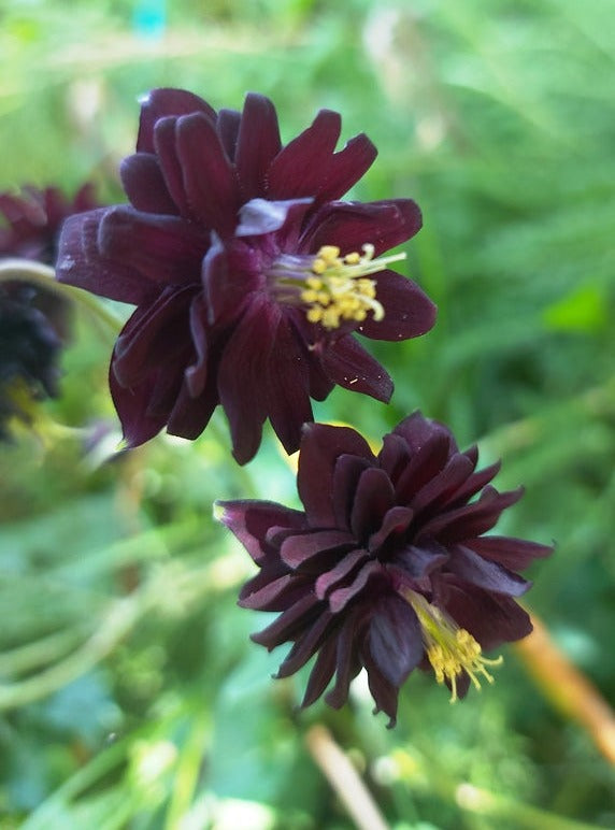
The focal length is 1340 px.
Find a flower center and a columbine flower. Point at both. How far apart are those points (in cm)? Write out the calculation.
Flower center: at (333, 284), depth: about 14.7 cm
Columbine flower: at (244, 270), depth: about 15.2 cm
Offset across the image: about 1.0 cm
Depth offset = 15.2 - 14.7 = 0.5 cm
Distance = sqrt(offset across the image^2 + depth offset^2) = sqrt(1.0^2 + 0.5^2) = 1.1 cm
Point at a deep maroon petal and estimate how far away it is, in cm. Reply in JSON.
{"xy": [246, 378], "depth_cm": 15.1}
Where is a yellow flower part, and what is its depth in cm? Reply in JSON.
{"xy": [449, 646], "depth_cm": 15.6}
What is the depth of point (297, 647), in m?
0.149
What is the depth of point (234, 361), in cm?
15.0
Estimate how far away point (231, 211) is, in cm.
14.7
